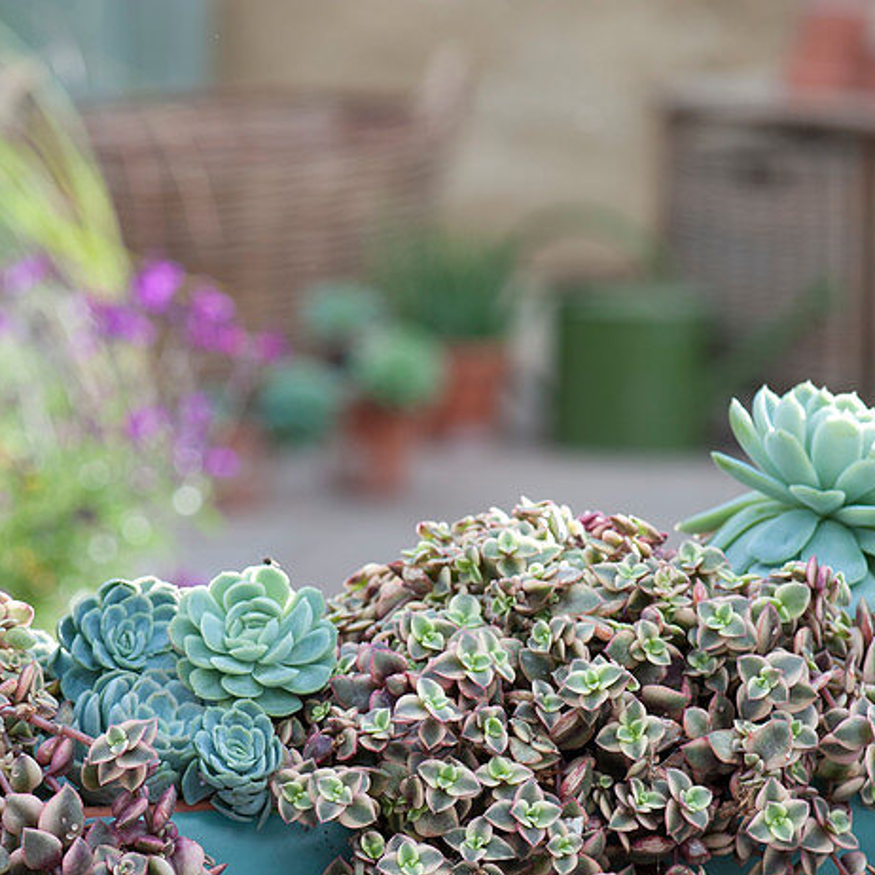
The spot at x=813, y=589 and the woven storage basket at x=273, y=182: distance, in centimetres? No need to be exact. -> 281 centimetres
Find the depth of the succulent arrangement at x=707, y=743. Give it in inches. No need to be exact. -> 47 inches
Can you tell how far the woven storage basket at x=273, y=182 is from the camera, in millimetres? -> 3972 millimetres
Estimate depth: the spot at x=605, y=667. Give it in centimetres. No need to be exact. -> 119 centimetres
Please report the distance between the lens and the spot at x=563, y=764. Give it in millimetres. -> 1206 millimetres
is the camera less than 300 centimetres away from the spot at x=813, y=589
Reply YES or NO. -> YES
